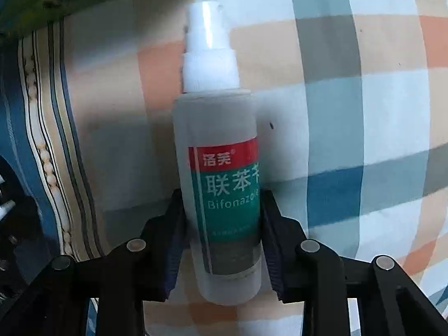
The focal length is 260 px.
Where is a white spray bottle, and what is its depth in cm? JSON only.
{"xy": [214, 111], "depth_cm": 8.2}
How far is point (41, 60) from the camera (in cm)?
10.1
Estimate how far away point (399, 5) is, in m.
0.089
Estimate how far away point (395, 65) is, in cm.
9.5
